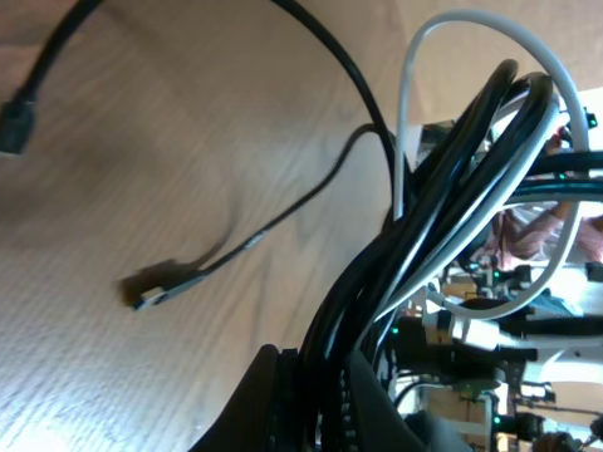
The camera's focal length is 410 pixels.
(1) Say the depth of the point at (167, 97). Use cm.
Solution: The depth is 23.4cm.
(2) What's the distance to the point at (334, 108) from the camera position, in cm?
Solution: Roughly 44.6cm.
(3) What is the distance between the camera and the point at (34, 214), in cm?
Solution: Roughly 16.8cm from the viewpoint.
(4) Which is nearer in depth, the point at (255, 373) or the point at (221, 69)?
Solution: Pretty sure it's the point at (255, 373).
